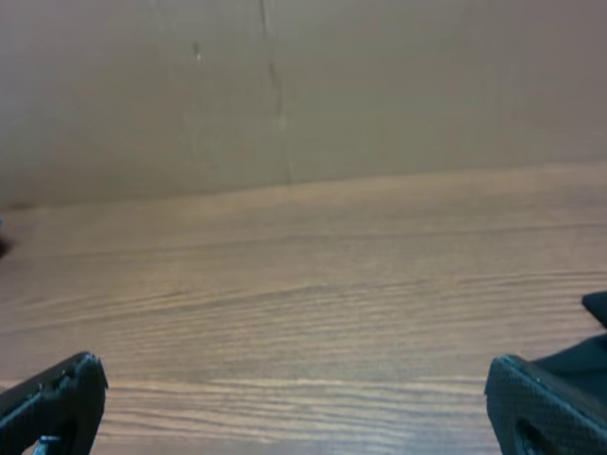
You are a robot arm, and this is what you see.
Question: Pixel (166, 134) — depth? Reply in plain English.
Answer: In this image, the depth of pixel (166, 134) is roughly 63.3cm.

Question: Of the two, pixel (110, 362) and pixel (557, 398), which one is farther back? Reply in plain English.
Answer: Measured from the camera, the farther of pixel (110, 362) and pixel (557, 398) is pixel (110, 362).

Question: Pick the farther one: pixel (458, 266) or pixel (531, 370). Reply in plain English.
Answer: Comparing pixel (458, 266) with pixel (531, 370), the object at greater depth is pixel (458, 266).

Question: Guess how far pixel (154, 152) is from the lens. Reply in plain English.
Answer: In camera coordinates, pixel (154, 152) has a depth of 65.0cm.

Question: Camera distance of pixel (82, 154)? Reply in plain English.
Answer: Pixel (82, 154) has a depth from the camera of 66.5cm.

